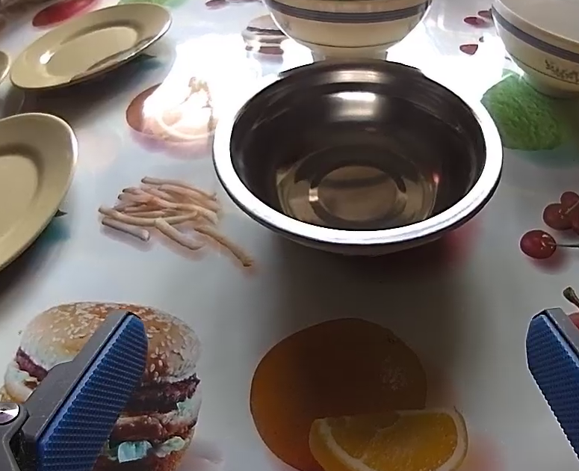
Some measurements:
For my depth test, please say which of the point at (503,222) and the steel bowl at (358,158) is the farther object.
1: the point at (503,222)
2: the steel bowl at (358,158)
2
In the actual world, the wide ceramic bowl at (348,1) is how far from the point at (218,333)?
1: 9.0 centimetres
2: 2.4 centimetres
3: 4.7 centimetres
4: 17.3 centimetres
4
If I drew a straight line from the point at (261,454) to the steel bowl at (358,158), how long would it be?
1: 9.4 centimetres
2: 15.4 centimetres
2
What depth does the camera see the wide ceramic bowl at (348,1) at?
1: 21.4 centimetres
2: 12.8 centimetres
1
